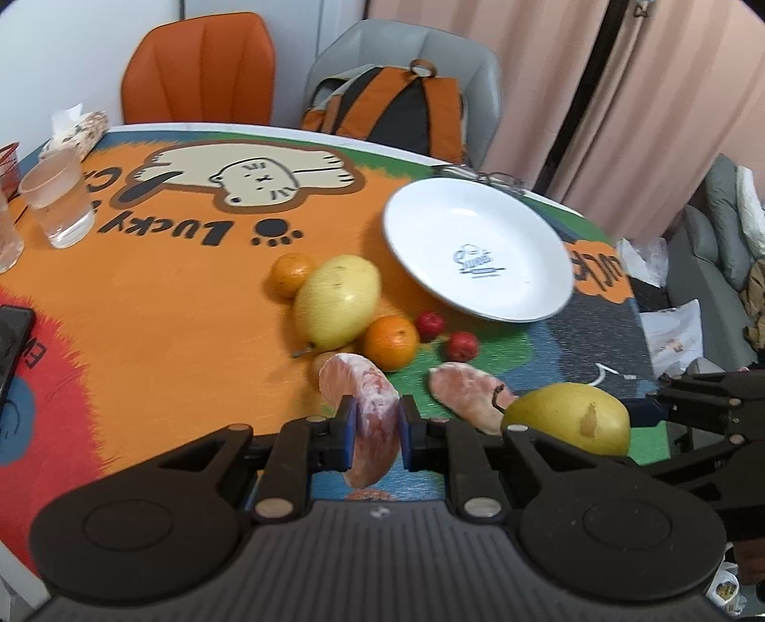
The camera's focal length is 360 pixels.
Of the white plate at <468, 240> and the orange at <391, 338>, which sits deeper in the scene? Tell me briefly.
Answer:
My answer is the white plate.
Range to the yellow fruit at <574, 413>? Tell me briefly.
Answer:
Approximately 15.7cm.
Measure how far the orange at <391, 338> and the pale pink fruit segment at <346, 374> are from each other. Tell me briefly.
Answer:
Close to 9.0cm.
